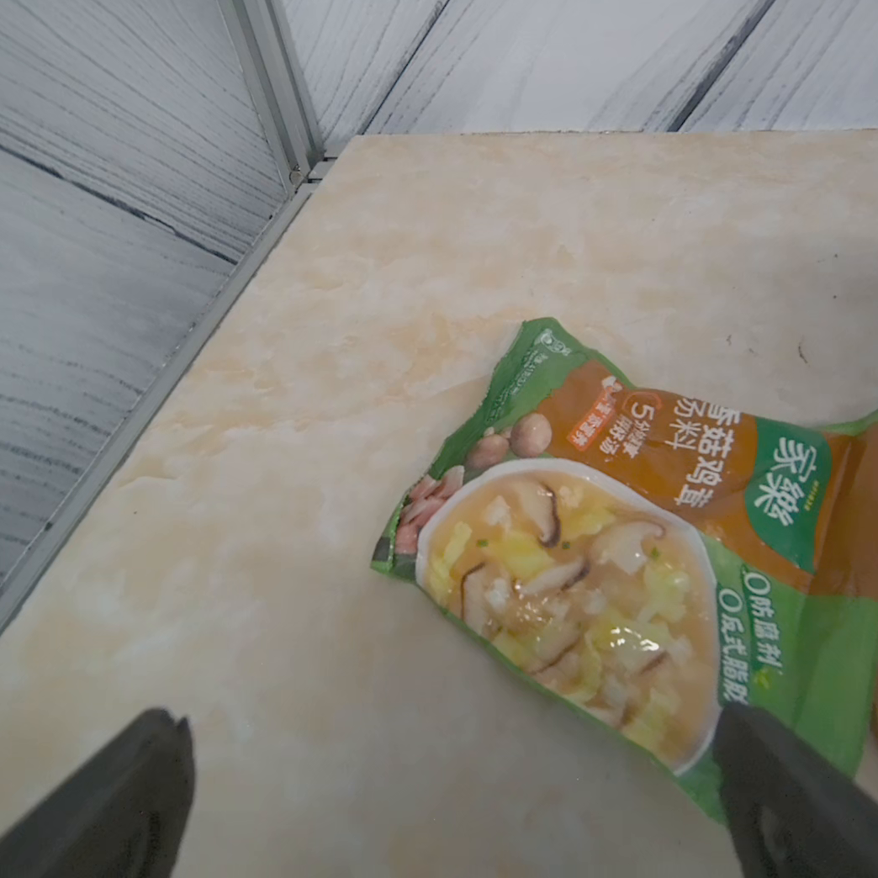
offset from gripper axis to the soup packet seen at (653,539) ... Right: 6.9 centimeters and down: 2.8 centimeters.
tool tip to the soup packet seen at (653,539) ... 10.7 centimeters.
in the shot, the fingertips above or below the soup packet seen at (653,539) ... Below.
